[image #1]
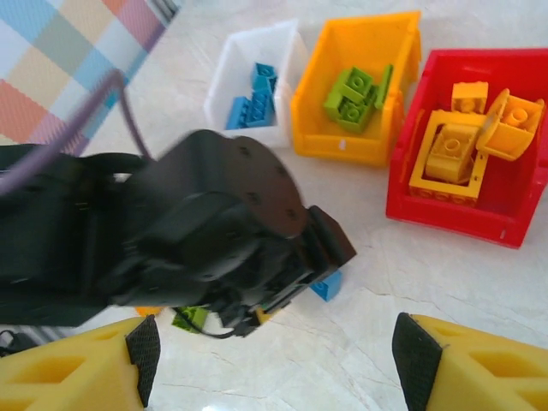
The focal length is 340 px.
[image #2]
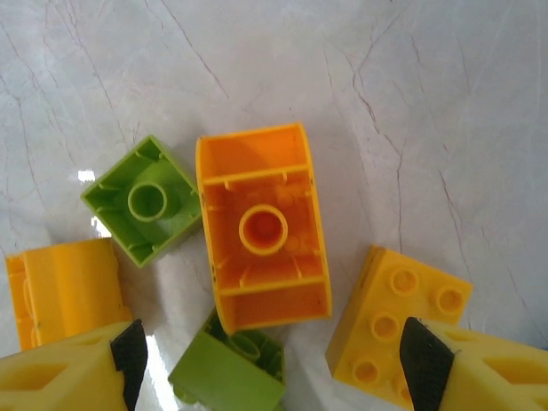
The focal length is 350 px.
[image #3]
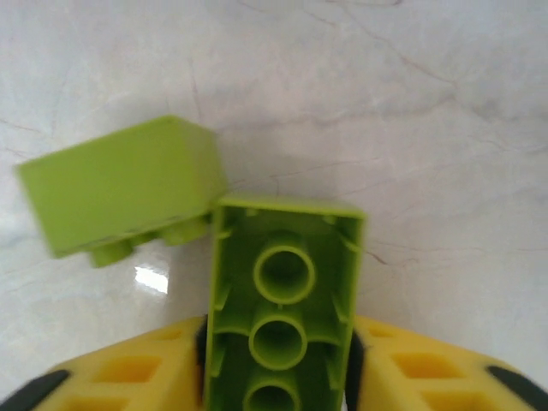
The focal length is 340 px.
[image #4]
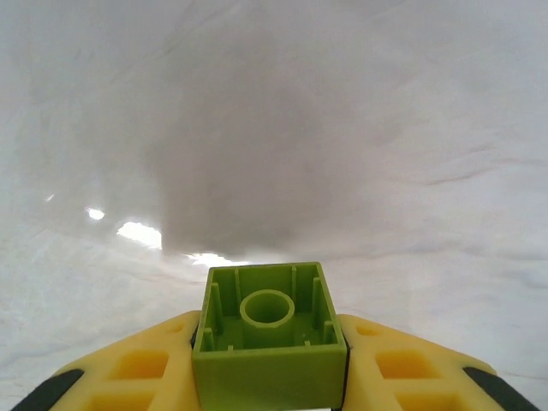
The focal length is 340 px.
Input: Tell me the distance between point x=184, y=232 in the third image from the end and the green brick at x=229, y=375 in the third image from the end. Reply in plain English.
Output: My estimate is 5 cm.
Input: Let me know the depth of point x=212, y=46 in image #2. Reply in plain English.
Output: It's about 14 cm away.
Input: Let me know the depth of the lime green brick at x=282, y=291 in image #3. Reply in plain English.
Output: 8 cm or so.
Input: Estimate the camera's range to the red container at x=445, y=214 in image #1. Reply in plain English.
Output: Roughly 32 cm from the viewpoint.
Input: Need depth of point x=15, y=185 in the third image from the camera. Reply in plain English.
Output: It's 9 cm away.
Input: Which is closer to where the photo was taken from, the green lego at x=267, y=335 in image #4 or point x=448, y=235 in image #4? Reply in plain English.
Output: Should be the green lego at x=267, y=335 in image #4.
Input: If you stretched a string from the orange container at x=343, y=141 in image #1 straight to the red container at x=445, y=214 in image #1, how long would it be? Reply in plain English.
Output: approx 14 cm
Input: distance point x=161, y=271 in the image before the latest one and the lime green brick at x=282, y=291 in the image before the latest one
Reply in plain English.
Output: It comes to 4 cm.
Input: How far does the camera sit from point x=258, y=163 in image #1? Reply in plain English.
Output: Around 17 cm.
